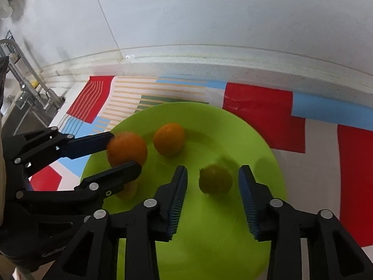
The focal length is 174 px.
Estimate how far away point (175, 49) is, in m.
0.223
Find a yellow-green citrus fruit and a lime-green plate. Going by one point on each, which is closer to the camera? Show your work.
Yellow-green citrus fruit: pixel (215, 179), depth ≈ 12.9 cm
Lime-green plate: pixel (224, 127), depth ≈ 18.1 cm
Comparison: 12.9 < 18.1
Answer: yellow-green citrus fruit
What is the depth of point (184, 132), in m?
0.189
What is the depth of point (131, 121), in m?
0.198
